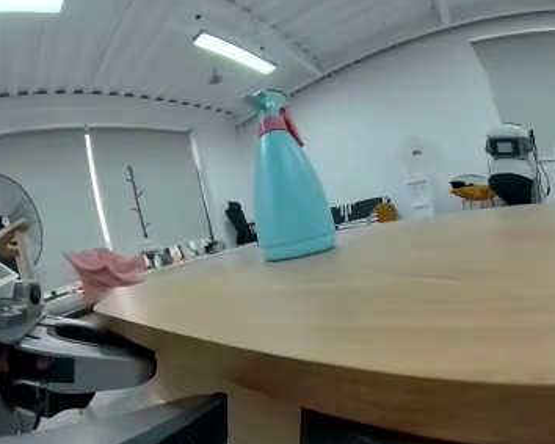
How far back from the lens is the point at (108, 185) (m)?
2.84 m from the camera.
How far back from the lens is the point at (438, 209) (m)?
2.85 m from the camera.
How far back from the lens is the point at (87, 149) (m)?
2.68 m from the camera.
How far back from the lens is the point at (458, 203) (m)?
2.69 m from the camera.
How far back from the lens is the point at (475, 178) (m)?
2.55 m from the camera.
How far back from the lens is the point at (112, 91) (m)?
2.76 m from the camera.
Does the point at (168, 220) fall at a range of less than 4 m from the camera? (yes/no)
Yes.
